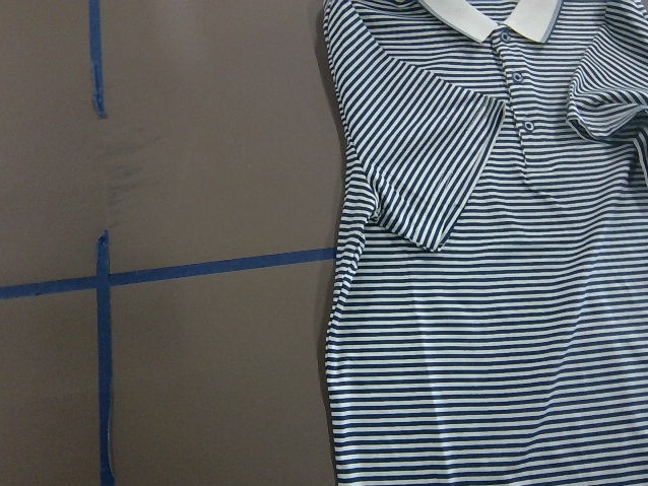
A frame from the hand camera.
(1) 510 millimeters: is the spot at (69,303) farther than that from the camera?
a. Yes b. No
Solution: b
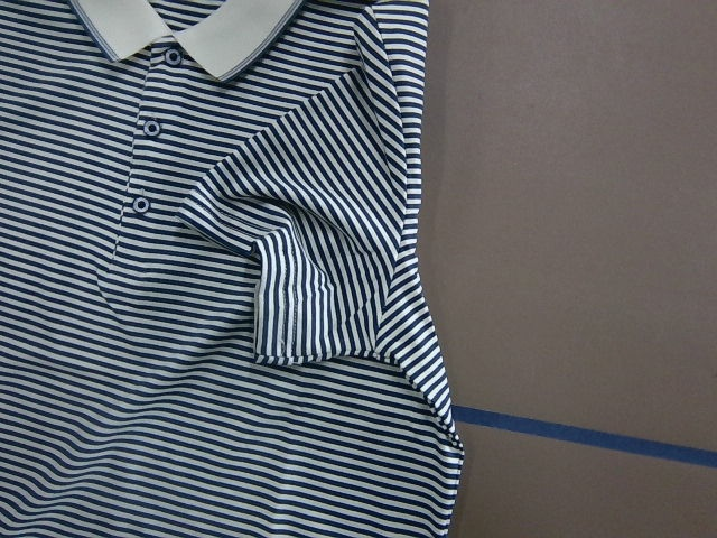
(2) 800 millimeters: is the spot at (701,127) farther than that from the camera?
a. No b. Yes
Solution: a
